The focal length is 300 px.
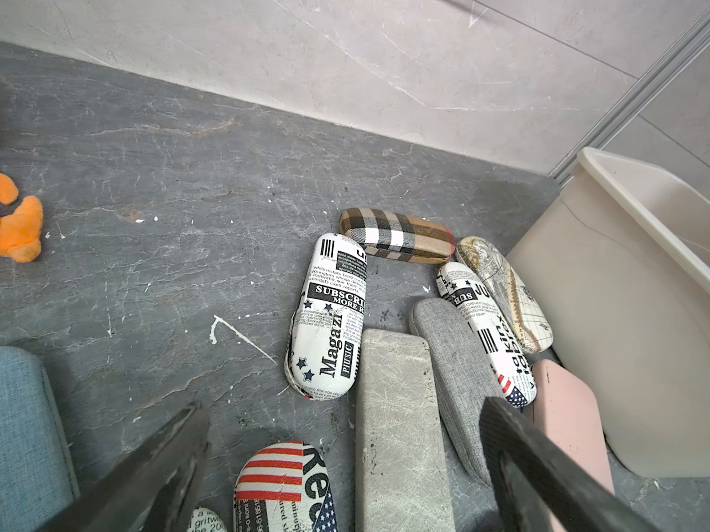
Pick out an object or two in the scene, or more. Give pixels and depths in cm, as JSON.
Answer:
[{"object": "flag-and-newsprint case", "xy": [277, 483], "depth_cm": 18.7}, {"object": "newsprint case", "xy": [329, 318], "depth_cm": 26.8}, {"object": "pink case", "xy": [567, 414], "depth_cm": 30.1}, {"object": "map-print case", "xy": [503, 290], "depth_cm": 37.4}, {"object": "grey fabric case", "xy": [452, 369], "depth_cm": 28.1}, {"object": "plaid case", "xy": [397, 235], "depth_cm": 36.2}]

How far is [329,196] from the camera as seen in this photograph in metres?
0.419

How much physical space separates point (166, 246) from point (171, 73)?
34.1 centimetres

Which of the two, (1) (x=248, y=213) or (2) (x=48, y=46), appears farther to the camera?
(2) (x=48, y=46)

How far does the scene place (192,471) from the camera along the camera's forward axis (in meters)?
0.086

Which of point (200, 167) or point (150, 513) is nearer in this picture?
point (150, 513)

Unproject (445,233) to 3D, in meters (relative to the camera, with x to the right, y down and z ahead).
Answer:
(0.122, -0.042, 0.404)

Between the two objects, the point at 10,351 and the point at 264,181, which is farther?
the point at 264,181

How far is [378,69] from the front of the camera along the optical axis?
517mm

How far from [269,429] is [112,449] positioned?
0.329 feet

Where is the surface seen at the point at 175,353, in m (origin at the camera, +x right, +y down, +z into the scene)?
(-0.146, 0.066, 0.240)

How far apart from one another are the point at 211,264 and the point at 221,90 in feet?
1.144

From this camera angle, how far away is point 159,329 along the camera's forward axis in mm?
247

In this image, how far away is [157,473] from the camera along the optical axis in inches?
2.78

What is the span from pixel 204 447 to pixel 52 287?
0.248 metres

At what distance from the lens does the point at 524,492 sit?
7.9 centimetres

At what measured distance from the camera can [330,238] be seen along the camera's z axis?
1.061ft

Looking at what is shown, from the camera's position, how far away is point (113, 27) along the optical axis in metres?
0.411
